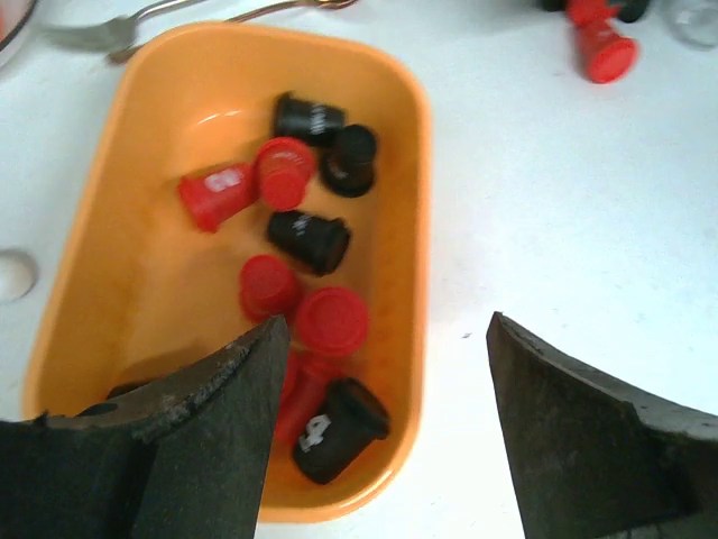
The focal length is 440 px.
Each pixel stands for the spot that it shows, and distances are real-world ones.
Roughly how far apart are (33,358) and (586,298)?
30.5 cm

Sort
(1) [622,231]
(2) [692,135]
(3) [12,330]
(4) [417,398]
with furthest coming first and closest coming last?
(2) [692,135], (1) [622,231], (3) [12,330], (4) [417,398]

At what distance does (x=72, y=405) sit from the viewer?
0.636 feet

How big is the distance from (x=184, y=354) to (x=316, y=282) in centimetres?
8.4

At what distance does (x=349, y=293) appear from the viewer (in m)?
0.224

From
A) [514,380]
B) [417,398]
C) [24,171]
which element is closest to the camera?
[514,380]

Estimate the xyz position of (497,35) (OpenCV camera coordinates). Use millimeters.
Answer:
(113, -194, 358)

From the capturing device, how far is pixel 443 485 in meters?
0.241

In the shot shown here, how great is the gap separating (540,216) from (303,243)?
170mm

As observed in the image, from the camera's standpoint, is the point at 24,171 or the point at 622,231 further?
the point at 622,231

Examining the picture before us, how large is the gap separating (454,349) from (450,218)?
0.290ft

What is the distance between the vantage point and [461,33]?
0.354 m

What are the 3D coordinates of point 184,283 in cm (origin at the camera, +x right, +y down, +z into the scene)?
(-10.2, 0.7, 25.5)

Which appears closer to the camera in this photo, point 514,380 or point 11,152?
point 514,380

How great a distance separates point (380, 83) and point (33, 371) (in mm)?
225

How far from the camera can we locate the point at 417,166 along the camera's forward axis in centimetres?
23.6

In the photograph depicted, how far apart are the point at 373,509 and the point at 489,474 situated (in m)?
0.069

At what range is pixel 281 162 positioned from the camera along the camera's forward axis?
0.246 m

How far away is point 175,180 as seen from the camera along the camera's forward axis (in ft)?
0.896

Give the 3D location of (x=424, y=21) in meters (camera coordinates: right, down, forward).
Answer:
(0.052, -0.201, 0.352)

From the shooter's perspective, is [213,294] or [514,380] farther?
[213,294]

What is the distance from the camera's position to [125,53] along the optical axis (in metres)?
0.305

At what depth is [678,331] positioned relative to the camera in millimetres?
292
